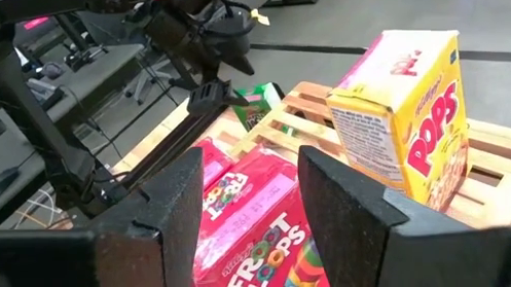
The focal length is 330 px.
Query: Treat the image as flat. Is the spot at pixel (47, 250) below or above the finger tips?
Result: In the image, the spot at pixel (47, 250) is below the finger tips.
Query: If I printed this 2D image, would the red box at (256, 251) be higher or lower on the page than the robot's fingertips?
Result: In the 2D image, the red box at (256, 251) appears lower than the robot's fingertips.
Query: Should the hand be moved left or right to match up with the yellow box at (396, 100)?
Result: Right, I think.
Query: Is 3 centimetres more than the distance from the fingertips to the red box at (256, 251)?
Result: No.
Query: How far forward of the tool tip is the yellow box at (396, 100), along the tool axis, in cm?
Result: 6.1 centimetres more.
